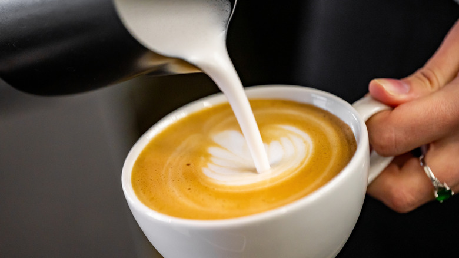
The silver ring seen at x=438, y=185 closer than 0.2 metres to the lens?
no
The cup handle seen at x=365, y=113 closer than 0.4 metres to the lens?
yes
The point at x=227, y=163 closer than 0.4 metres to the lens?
yes
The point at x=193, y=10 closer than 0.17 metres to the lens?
no
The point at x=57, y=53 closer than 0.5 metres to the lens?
yes
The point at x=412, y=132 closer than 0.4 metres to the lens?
yes
